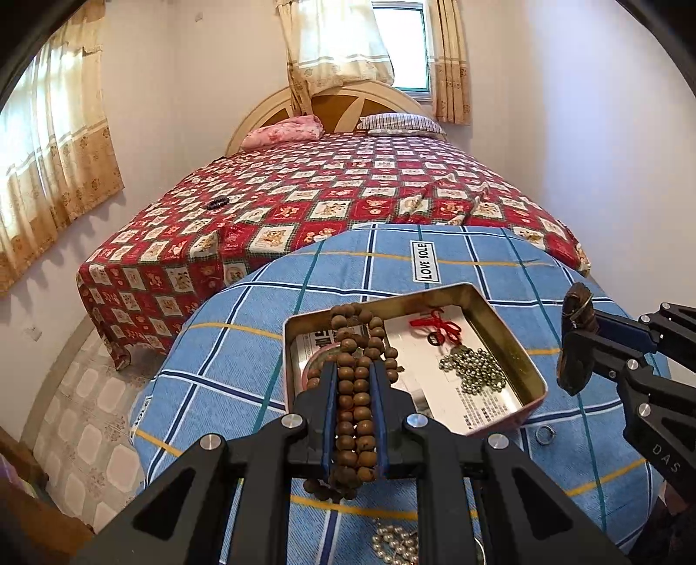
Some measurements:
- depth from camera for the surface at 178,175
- About 201.6 cm
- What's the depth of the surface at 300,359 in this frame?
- About 26.0 cm
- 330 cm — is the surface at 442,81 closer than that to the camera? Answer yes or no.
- Yes
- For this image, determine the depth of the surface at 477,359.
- About 23.4 cm
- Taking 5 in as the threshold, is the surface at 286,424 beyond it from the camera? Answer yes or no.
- No
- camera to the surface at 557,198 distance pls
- About 138.2 cm
